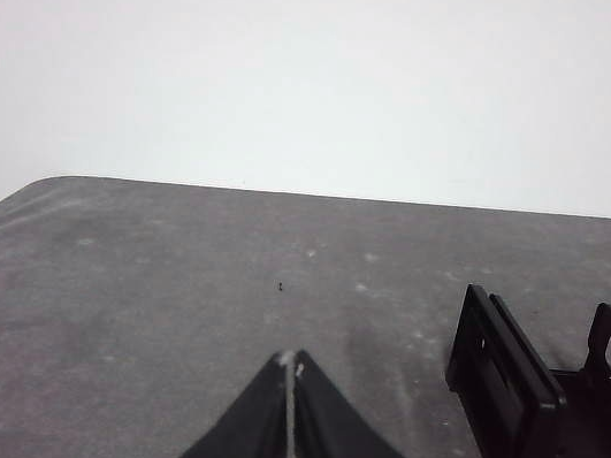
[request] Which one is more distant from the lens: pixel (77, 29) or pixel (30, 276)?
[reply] pixel (77, 29)
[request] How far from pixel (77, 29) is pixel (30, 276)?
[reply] 362 mm
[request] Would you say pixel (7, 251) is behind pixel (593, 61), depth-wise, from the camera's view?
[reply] no
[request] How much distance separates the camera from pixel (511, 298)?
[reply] 506 mm
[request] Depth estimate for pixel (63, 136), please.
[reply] 724 mm
